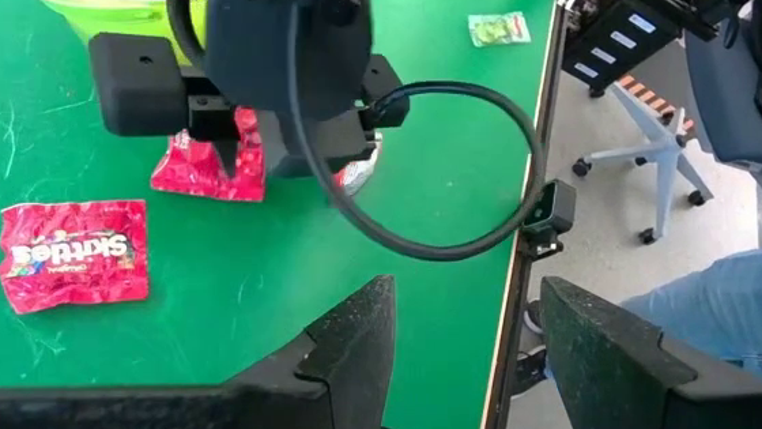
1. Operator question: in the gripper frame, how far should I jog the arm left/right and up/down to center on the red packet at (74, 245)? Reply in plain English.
Aligning the claw with the red packet at (74, 245) in the end effector's frame takes 24.6 centimeters to the left and 6.0 centimeters down.
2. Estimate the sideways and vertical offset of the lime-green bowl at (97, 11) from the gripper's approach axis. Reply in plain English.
Aligning the claw with the lime-green bowl at (97, 11) in gripper coordinates takes 20.3 centimeters to the left and 8.1 centimeters up.
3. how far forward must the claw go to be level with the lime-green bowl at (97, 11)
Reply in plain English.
The axial distance from the jaws to the lime-green bowl at (97, 11) is 18.0 centimeters.
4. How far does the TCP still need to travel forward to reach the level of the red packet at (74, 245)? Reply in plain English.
Along where the gripper points, the separation between its tips and the red packet at (74, 245) is 16.8 centimeters.
